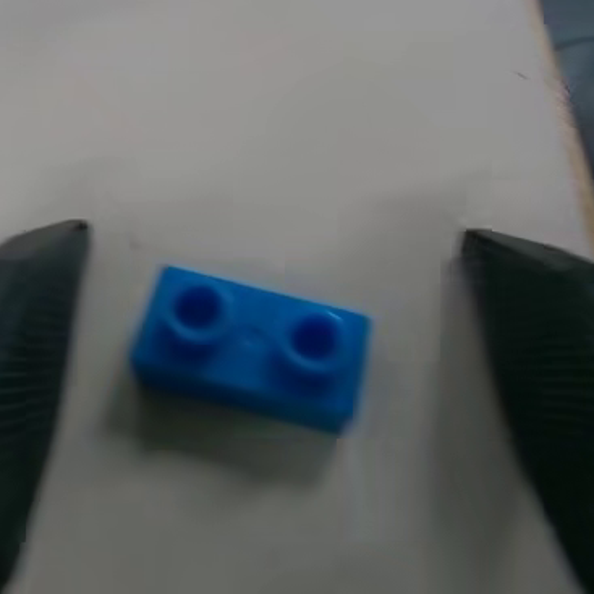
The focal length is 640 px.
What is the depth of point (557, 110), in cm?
11.6
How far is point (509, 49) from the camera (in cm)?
12.5
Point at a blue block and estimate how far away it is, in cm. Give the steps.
Location: (224, 342)
Edges: (142, 321), (361, 376)
Size in pixels = √((361 − 142)² + (376 − 321)²) = 226 px
True size ≈ 3.0 cm
Distance from the camera = focal length × true size / size in pixels = 640 × 3.0 / 226 = 8.5 cm
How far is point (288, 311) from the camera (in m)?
0.087
